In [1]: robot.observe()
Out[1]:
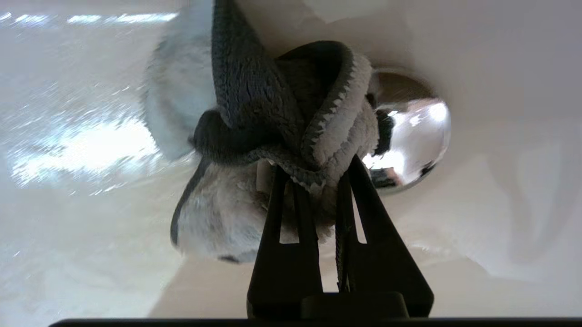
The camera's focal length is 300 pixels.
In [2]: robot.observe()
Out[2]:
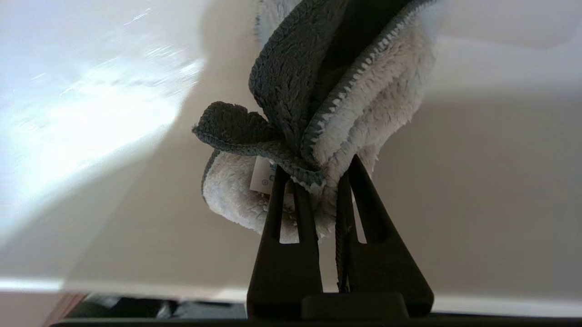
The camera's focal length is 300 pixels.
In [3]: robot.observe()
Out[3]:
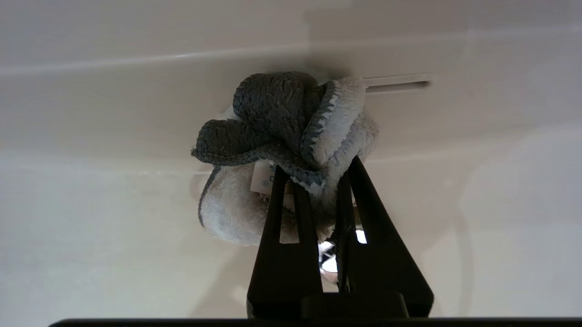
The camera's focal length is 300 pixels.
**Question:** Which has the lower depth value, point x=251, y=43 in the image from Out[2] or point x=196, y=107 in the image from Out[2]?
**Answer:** Point x=251, y=43 in the image from Out[2].

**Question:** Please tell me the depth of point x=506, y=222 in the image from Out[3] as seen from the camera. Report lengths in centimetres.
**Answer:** Roughly 24.0 cm.

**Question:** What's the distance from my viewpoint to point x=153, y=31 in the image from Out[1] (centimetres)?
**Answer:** Roughly 14.8 cm.

